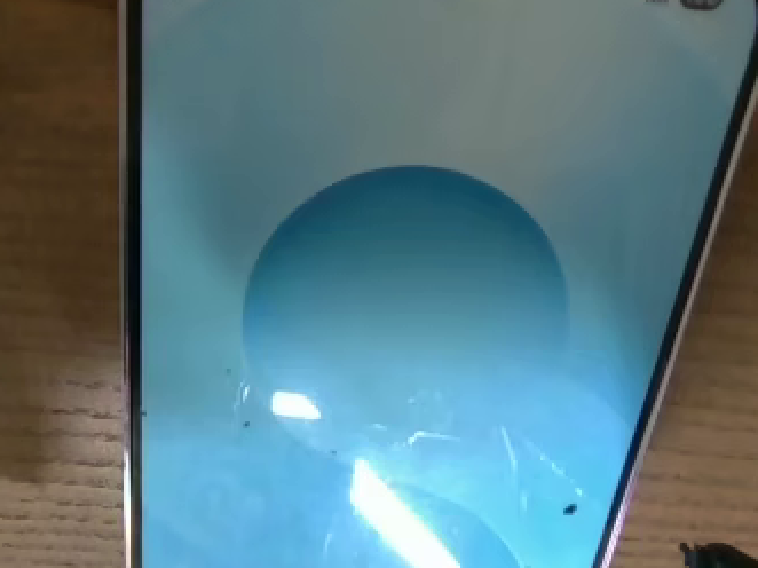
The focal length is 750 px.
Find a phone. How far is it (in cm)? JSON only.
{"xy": [438, 92], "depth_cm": 8.4}
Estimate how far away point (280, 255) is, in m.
0.091
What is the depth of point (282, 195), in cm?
8.8
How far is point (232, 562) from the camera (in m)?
0.110
